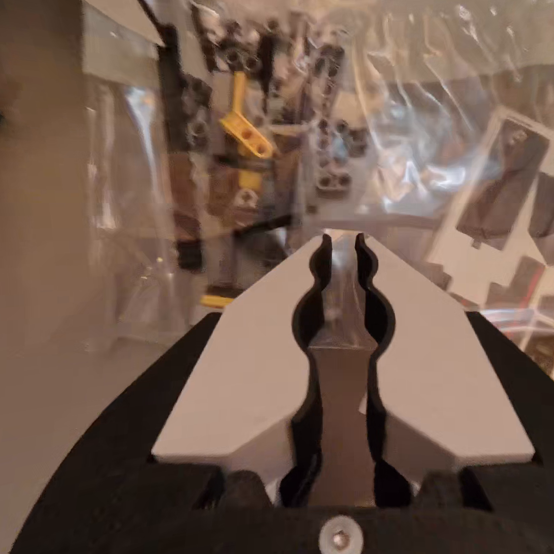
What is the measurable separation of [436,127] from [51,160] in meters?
0.164

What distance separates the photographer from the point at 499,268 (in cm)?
15.4

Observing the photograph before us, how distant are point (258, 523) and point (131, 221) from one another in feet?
0.477

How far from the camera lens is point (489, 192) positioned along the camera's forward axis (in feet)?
0.511

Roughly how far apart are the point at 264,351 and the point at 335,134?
11.4 centimetres

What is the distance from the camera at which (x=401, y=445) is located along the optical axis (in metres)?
0.067

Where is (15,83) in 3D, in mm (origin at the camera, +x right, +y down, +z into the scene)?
(-105, -81, 183)

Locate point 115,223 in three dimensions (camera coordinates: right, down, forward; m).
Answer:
(-0.064, -0.023, 0.175)

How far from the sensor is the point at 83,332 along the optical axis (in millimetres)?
173

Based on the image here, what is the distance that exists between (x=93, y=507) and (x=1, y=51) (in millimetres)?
197

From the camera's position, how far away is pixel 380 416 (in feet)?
0.228

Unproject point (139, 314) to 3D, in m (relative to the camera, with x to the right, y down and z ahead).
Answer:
(-0.054, 0.015, 0.171)

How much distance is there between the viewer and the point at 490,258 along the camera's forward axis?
0.154 m

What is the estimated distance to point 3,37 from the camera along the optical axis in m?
0.185

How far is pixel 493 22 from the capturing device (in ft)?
0.522

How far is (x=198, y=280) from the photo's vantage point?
6.67 inches
